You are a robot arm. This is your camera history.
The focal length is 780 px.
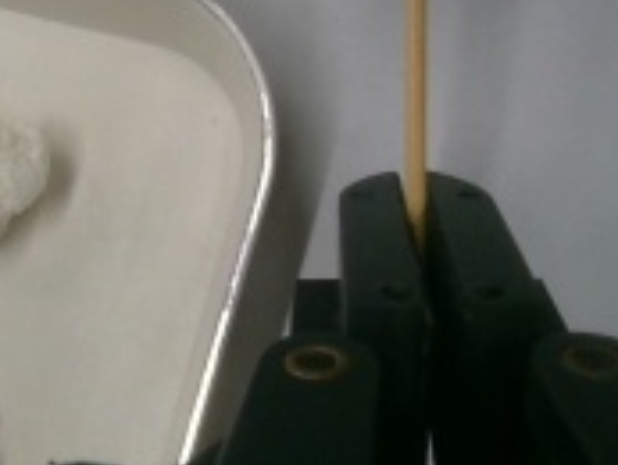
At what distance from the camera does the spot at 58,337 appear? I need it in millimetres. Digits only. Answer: 137
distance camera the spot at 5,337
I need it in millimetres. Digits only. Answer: 138
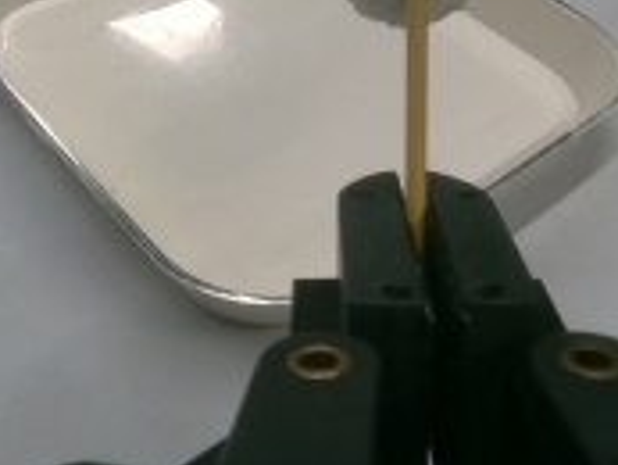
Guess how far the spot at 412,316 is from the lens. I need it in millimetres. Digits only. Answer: 75
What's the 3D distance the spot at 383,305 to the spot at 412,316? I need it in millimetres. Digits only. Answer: 3
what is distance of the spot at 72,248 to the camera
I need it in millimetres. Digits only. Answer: 178
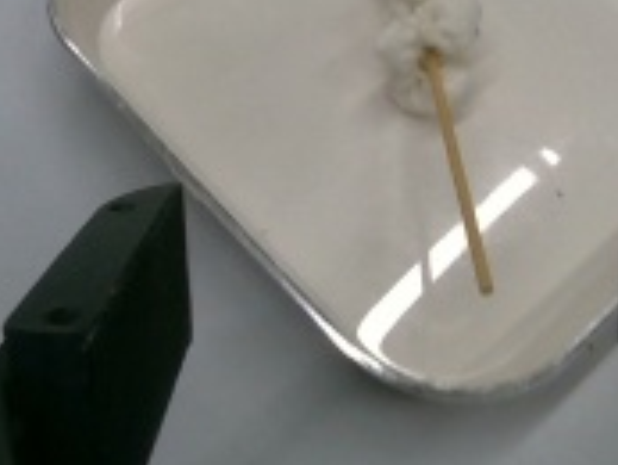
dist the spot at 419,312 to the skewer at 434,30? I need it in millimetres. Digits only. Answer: 74
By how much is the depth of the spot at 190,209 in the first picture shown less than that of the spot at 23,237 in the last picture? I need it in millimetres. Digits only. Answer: 36
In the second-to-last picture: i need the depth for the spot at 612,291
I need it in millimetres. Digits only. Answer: 185
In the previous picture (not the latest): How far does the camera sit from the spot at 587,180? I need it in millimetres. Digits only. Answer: 209
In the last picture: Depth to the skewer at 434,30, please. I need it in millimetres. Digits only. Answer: 192
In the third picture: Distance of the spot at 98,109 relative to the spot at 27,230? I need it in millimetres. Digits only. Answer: 36
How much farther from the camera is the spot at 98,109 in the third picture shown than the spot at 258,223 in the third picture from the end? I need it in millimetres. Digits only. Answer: 73
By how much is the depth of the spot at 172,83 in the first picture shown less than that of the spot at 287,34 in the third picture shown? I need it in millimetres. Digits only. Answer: 63
